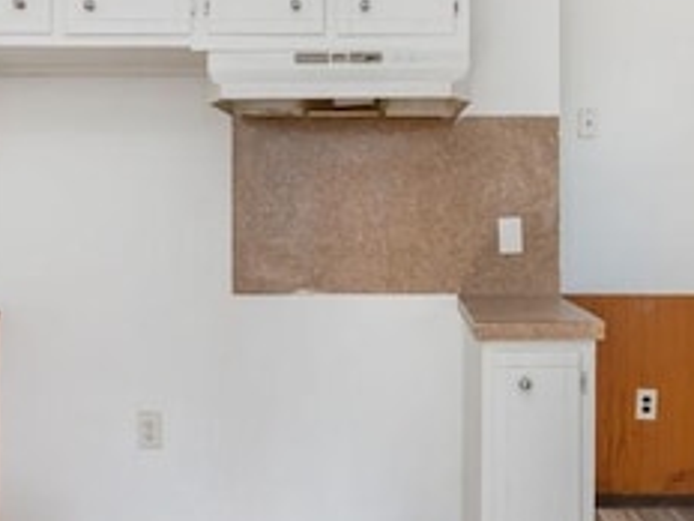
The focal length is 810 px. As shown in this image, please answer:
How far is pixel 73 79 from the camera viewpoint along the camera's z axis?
286cm

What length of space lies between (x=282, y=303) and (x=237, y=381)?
1.01 feet

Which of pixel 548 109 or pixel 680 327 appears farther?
pixel 680 327

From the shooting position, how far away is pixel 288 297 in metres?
2.82

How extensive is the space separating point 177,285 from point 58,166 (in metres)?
0.58

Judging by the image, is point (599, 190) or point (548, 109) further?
point (599, 190)

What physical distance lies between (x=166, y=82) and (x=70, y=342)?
0.96m

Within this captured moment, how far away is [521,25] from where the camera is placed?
107 inches

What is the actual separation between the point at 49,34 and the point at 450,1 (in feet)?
3.91

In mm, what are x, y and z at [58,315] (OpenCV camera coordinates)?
(-983, 187, 2889)

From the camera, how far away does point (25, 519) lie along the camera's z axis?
9.49ft

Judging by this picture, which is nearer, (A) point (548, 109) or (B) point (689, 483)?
(A) point (548, 109)

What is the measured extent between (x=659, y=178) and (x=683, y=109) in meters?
0.30

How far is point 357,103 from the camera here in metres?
2.52

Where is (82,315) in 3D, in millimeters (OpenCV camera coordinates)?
(-901, 188, 2884)

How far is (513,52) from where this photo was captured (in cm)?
272

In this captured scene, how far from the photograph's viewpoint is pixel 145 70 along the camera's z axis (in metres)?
2.79

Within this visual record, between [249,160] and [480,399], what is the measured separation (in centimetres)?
120

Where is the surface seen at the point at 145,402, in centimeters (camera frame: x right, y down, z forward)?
(-68, 49, 286)

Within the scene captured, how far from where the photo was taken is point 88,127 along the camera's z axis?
2.86m

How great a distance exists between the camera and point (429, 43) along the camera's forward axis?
2409 millimetres
